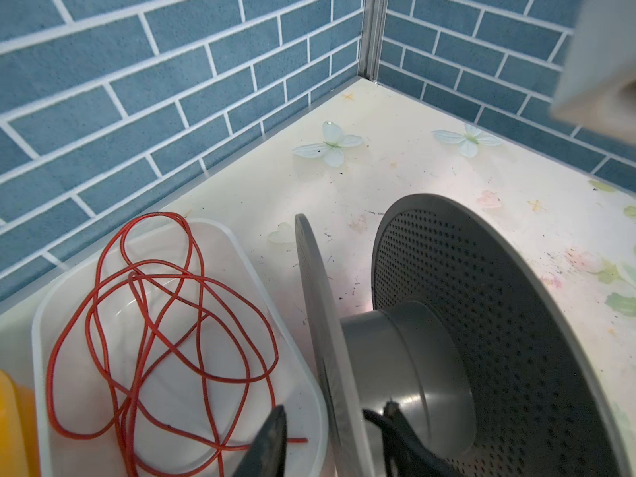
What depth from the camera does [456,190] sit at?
1.274ft

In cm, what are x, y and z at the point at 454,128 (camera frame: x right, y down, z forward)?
(24.4, -17.9, 47.7)

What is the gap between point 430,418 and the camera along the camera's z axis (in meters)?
0.113

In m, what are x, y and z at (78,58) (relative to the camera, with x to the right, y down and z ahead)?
(-0.225, -0.159, 0.281)

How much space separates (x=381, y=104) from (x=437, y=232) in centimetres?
46.7

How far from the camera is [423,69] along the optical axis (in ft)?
1.844

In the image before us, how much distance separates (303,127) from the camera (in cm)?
48.1

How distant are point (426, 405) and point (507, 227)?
0.325m

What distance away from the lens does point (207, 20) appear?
35.0 cm

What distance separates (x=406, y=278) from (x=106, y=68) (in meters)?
0.355

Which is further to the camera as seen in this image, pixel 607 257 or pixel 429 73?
pixel 429 73

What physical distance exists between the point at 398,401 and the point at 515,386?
4.6cm

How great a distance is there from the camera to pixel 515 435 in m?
0.090

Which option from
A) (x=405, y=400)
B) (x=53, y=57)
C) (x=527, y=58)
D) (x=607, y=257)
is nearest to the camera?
(x=405, y=400)

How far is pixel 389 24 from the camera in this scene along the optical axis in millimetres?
561

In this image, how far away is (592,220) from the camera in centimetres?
35.4

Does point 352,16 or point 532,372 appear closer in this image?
point 532,372
